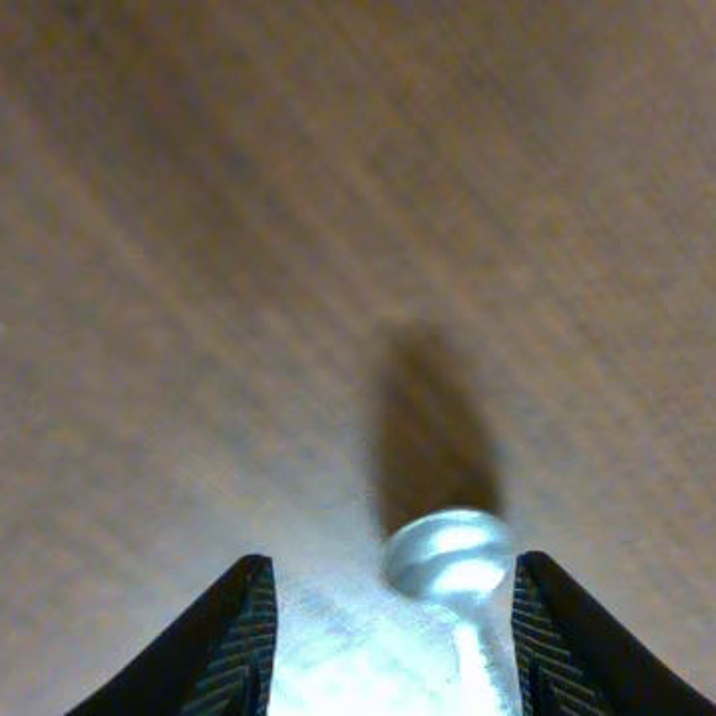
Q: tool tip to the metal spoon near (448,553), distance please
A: 4.7 cm
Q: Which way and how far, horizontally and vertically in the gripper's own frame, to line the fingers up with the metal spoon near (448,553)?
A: 1.1 cm right and 2.7 cm down
